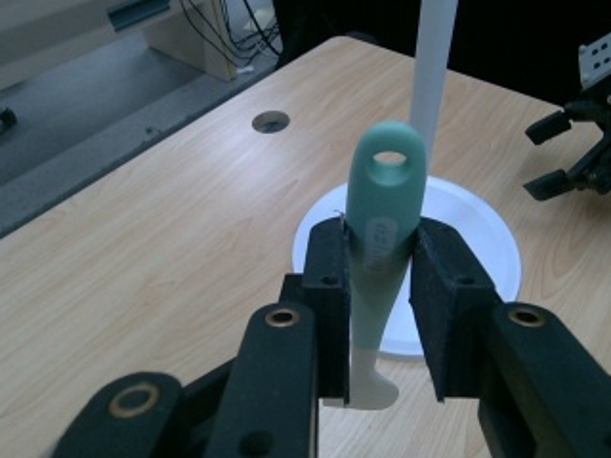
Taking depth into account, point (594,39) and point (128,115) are 1.59 m apart.
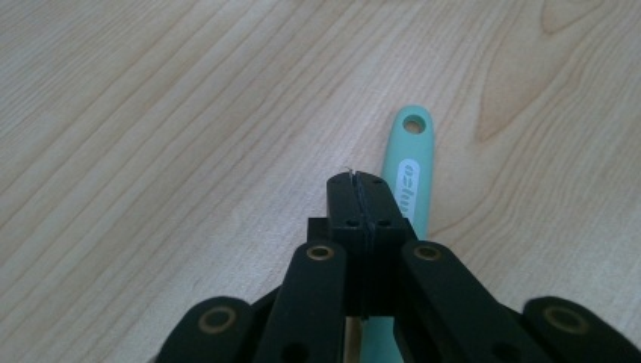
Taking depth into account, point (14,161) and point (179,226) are 0.07 m apart.
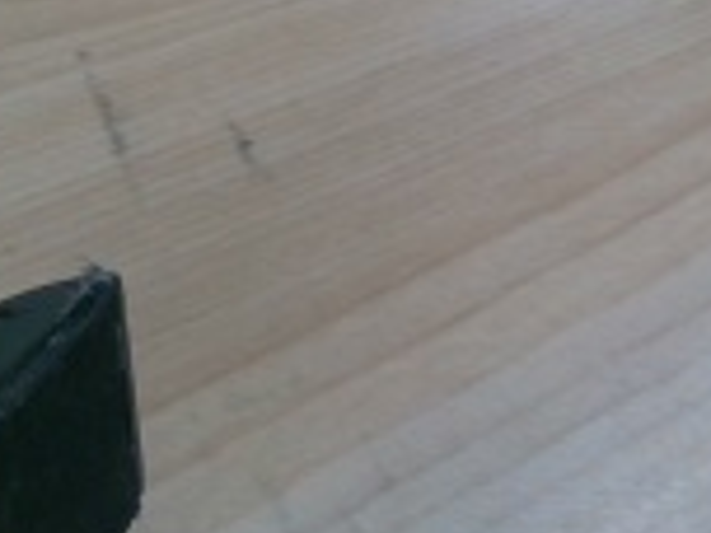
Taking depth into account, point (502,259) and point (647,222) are 0.03 m apart.
